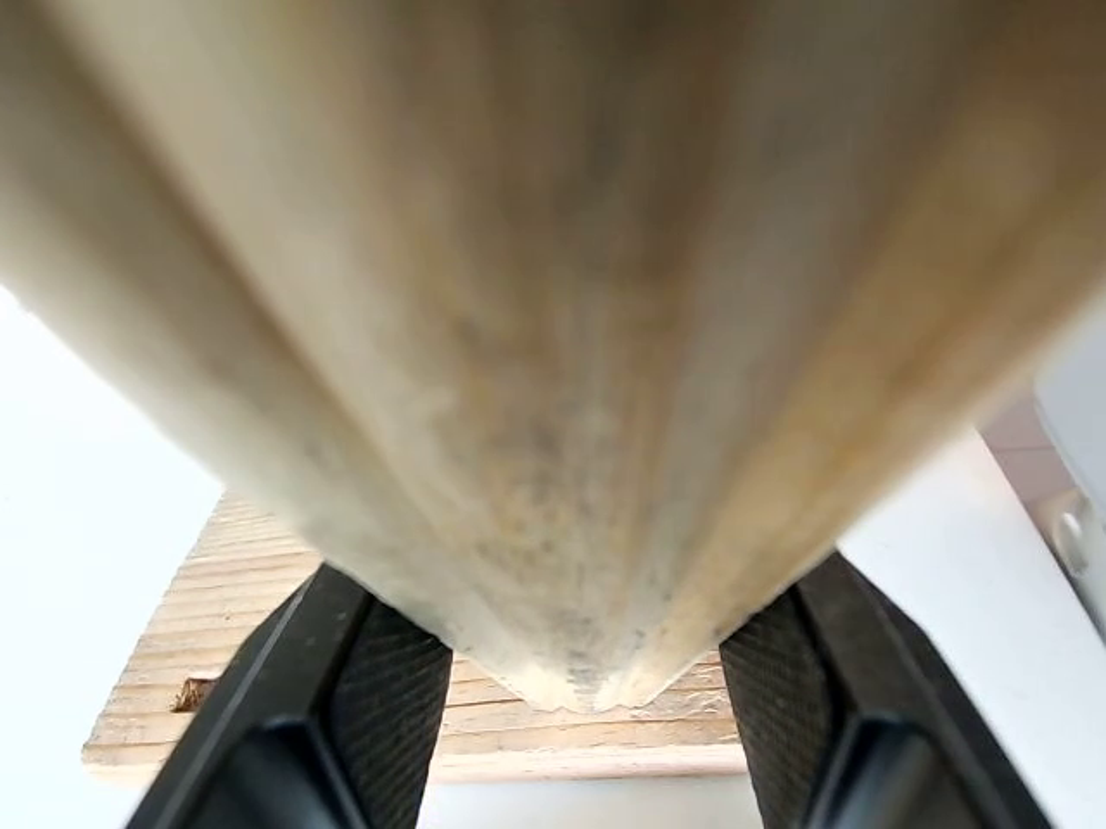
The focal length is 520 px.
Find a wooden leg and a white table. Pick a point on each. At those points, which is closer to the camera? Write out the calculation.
Wooden leg: at (553, 310), depth ≈ 4.2 cm
White table: at (85, 518), depth ≈ 28.3 cm
Compare the depths: 4.2 < 28.3
Closer to the camera: wooden leg
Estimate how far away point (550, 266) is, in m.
0.040
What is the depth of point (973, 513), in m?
0.207
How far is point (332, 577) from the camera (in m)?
0.067
